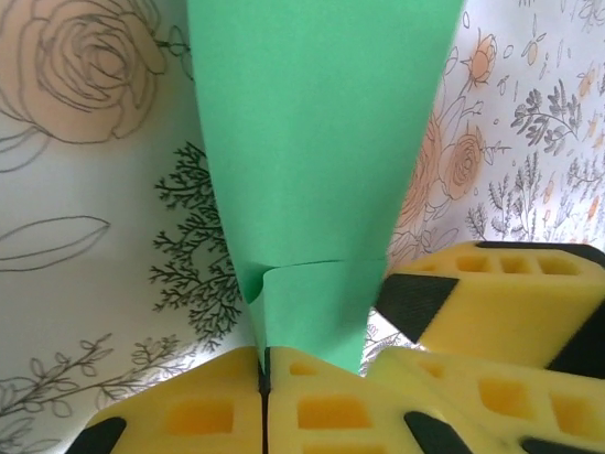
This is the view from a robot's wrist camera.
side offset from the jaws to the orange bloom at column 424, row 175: Right 57 millimetres
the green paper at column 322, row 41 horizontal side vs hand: Right
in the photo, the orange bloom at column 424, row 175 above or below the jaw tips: Above
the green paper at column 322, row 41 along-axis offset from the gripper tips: 34 millimetres
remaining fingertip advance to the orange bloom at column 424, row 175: 71 millimetres
